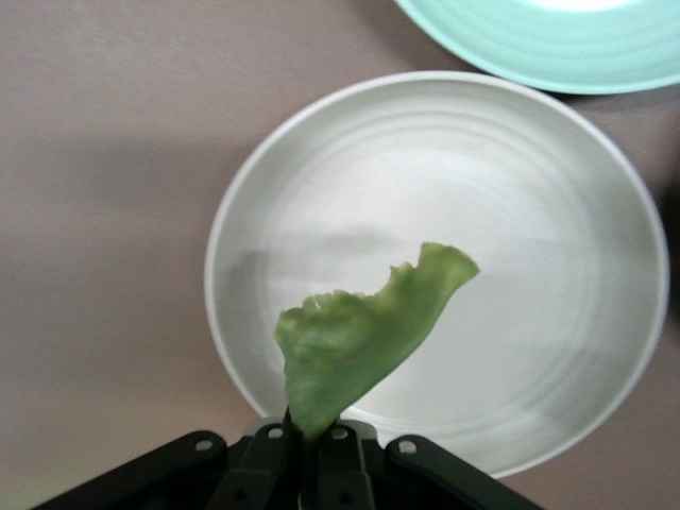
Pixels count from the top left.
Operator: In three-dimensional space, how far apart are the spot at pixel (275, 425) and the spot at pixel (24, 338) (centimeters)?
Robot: 21.0 centimetres
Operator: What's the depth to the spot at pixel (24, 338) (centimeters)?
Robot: 24.6 centimetres
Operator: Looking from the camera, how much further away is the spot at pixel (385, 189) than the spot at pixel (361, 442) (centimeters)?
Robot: 6.9 centimetres
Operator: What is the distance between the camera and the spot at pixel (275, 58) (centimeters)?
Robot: 18.0 centimetres
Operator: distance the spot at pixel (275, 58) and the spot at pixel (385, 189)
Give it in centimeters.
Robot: 7.5 centimetres
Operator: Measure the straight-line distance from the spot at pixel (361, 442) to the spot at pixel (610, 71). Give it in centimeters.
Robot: 15.3 centimetres
